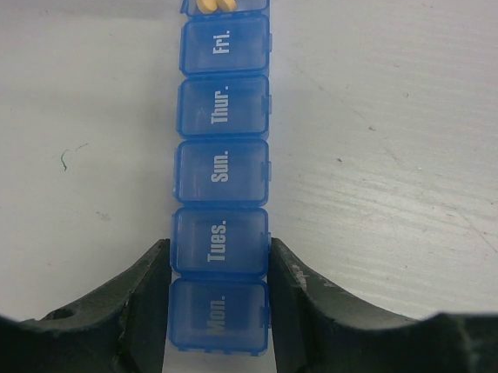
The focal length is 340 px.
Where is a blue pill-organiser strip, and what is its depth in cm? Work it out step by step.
Pixel: (218, 316)
Endpoints: (217, 351), (220, 281)
Size in the image = sqrt((220 - 217)^2 + (351 - 281)^2) = 70 px
Actual size ≈ 2.6 cm
Distance = focal length * actual size / size in the image = 340 * 2.6 / 70 = 12.6 cm
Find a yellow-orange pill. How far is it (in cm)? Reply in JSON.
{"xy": [225, 6], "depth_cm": 15.4}
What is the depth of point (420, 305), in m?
0.142
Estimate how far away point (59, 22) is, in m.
0.191
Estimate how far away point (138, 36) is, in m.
0.182
